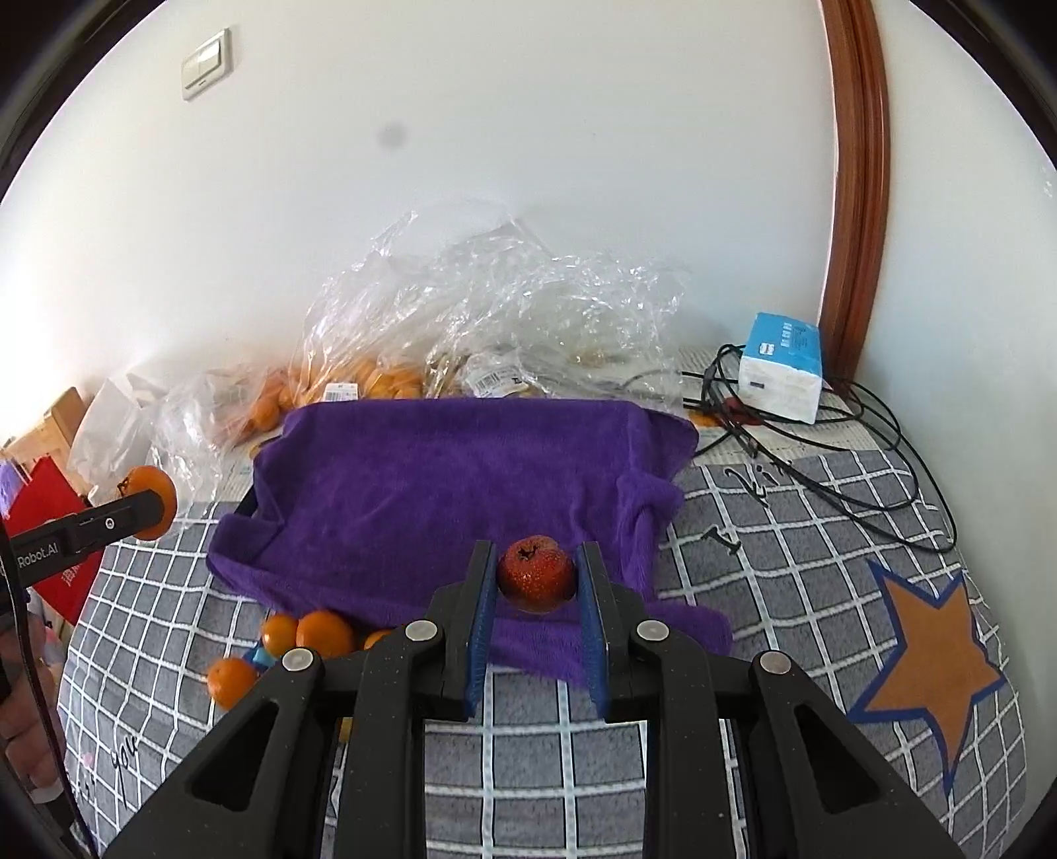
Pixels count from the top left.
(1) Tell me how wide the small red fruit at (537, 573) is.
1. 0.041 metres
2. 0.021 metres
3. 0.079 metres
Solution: 2
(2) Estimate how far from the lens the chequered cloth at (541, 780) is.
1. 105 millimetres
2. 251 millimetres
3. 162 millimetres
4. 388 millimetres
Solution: 3
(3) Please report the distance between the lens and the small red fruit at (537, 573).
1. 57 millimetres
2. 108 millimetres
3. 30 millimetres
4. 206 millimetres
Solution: 2
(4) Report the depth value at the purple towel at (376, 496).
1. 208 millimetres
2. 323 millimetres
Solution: 2
